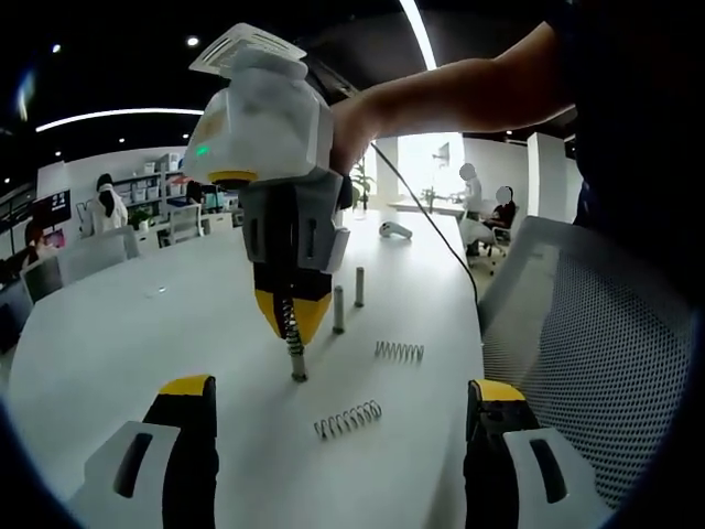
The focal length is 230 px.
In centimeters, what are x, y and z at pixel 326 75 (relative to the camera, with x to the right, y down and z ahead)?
(-33.9, -315.5, 270.3)

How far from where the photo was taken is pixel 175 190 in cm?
353.5

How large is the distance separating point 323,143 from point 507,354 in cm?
29.2

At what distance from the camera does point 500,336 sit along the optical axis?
0.26 meters

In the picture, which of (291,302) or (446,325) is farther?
(446,325)

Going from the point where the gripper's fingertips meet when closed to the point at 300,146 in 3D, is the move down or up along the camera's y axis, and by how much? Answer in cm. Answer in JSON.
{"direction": "up", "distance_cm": 12.2}

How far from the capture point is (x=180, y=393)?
69 millimetres

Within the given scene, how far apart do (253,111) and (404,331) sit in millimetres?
276

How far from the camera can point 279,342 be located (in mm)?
264

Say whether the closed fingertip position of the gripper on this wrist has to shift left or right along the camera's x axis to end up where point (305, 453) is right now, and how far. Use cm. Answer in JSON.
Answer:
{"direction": "left", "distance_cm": 3.4}

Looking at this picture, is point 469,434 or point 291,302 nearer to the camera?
point 469,434

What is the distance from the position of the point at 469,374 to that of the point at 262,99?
0.27 meters

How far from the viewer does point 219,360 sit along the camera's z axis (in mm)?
221

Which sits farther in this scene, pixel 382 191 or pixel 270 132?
pixel 382 191

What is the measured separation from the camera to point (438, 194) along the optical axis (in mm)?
3979

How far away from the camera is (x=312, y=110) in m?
0.10

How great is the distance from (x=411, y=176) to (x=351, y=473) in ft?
15.78

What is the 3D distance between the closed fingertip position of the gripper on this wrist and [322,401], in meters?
0.09

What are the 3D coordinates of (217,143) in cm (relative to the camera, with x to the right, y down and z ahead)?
(-5.8, -5.8, 8.1)

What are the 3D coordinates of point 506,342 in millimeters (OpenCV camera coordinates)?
(202, 87, 240)

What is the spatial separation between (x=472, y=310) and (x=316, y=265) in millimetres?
283

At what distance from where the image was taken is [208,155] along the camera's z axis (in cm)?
8.4

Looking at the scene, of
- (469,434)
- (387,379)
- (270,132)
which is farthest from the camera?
(387,379)

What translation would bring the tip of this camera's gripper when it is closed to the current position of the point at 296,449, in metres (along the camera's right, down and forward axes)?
(-0.041, 0.070, 0.018)

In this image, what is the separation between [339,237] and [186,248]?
3.113 feet

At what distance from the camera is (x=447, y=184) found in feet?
12.81

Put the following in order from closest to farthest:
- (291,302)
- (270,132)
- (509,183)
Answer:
(270,132) < (291,302) < (509,183)
